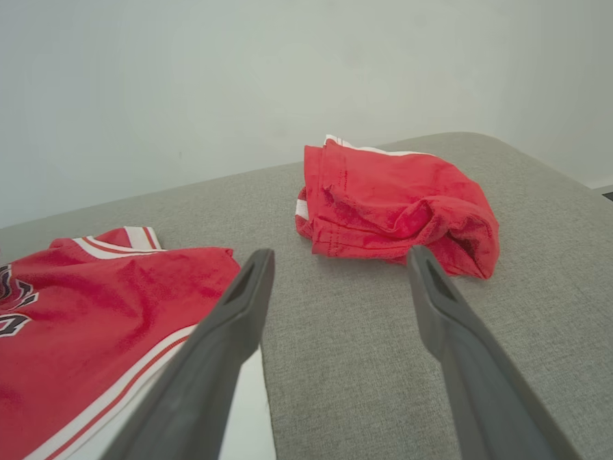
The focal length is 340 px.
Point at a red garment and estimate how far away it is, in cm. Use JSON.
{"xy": [390, 218], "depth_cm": 23.8}
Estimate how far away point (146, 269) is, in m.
0.236
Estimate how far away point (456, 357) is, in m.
0.074
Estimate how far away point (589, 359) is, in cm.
19.5
